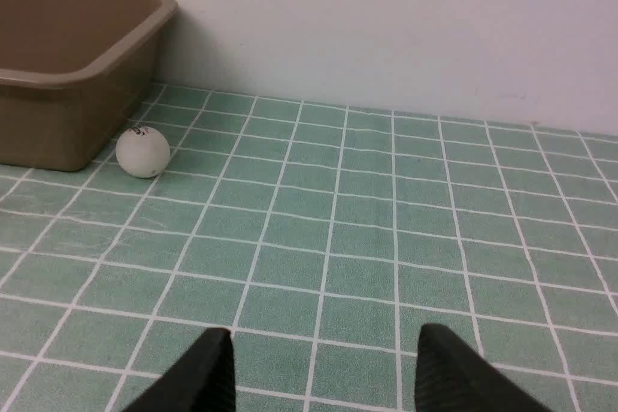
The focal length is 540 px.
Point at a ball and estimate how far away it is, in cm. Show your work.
Position in the image: (144, 153)
Endpoints: (124, 170), (160, 133)
Size in the image = sqrt((160 - 124)^2 + (170 - 133)^2) = 52 px
Real size ≈ 4.0 cm
Depth = focal length * real size / size in the image = 540 * 4.0 / 52 = 41.5 cm
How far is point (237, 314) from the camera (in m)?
0.33
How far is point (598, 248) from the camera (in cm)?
41.5
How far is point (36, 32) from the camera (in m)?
0.55
